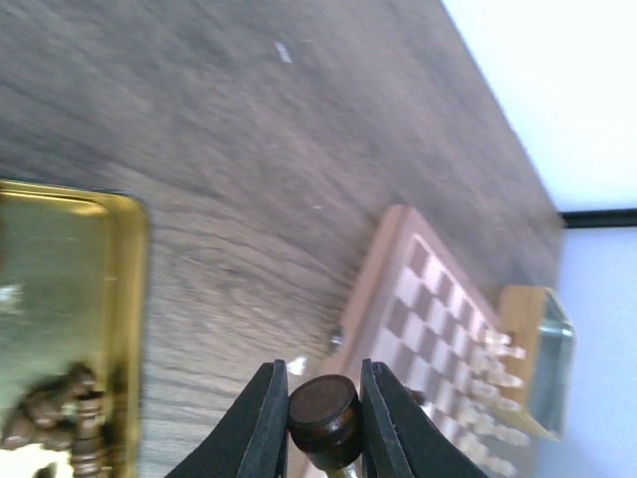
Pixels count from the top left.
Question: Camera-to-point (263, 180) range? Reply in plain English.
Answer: The picture puts point (263, 180) at a depth of 10.9 inches.

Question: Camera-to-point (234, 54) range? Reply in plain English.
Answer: The picture puts point (234, 54) at a depth of 10.3 inches.

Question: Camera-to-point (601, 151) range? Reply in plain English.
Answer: The picture puts point (601, 151) at a depth of 26.0 inches.

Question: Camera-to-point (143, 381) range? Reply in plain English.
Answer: The picture puts point (143, 381) at a depth of 8.5 inches.

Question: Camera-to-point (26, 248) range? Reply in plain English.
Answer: The picture puts point (26, 248) at a depth of 7.0 inches.

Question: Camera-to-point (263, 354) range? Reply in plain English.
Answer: The picture puts point (263, 354) at a depth of 10.8 inches.

